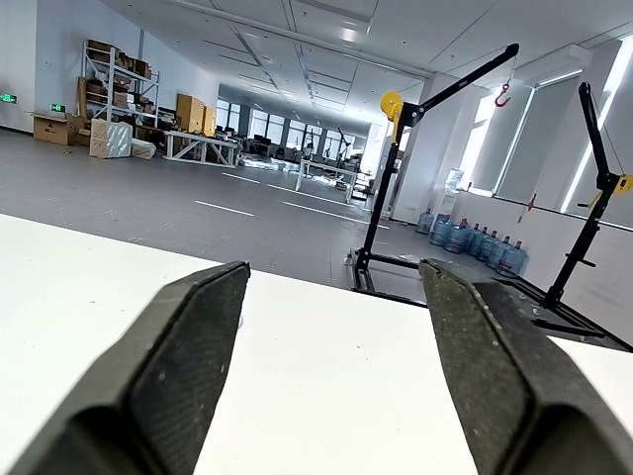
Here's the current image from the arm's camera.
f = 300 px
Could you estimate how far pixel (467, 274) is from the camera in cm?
7.8 cm

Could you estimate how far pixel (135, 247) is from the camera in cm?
39.0 cm

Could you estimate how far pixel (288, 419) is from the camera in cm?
20.4 cm

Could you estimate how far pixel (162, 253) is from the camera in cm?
39.1 cm

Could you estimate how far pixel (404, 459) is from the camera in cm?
19.6 cm

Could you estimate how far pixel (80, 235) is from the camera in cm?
38.7 cm

